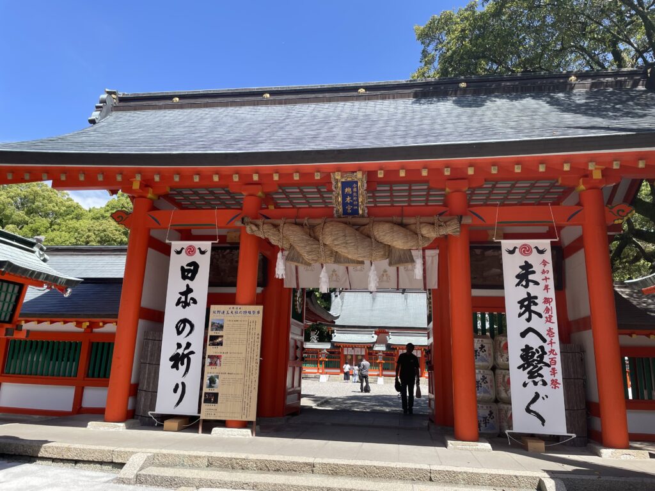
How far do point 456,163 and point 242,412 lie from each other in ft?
15.0

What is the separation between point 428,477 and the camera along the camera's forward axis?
452 centimetres

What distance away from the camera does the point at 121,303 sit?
6.87m

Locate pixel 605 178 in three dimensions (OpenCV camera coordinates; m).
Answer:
(3.93, -0.95, 6.21)

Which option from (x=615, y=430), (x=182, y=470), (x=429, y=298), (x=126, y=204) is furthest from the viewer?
(x=126, y=204)

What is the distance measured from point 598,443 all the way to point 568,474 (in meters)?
2.18

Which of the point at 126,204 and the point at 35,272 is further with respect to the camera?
the point at 126,204

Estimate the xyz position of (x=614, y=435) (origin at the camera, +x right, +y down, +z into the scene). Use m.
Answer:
(3.64, 2.41, 5.56)

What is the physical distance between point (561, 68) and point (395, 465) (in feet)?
47.1

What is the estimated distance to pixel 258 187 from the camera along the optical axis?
22.7 ft

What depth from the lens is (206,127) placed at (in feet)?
28.1

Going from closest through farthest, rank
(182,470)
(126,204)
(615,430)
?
(182,470)
(615,430)
(126,204)

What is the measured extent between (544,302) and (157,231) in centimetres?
654

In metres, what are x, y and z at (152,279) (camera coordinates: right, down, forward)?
(-3.15, 0.62, 7.90)

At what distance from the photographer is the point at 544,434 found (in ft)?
20.0

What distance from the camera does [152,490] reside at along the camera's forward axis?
14.6 feet

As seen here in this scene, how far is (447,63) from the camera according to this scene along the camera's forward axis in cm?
1427

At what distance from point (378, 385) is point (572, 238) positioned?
691 inches

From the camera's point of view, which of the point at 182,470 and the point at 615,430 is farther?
the point at 615,430

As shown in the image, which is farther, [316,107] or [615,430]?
[316,107]

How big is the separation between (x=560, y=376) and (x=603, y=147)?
10.1ft

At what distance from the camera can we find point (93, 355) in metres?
8.70

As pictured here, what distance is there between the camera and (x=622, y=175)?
6.18 metres
